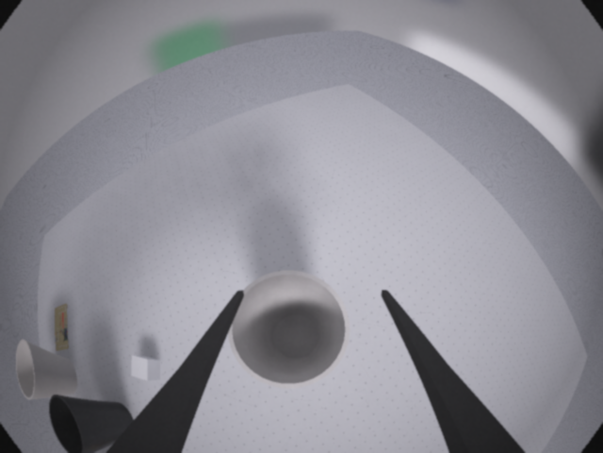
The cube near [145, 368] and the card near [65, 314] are 0.249 m apart.
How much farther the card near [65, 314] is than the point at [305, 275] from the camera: 0.066 m.
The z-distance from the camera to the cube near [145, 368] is 0.175 m.
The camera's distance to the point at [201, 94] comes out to 1.838 m.
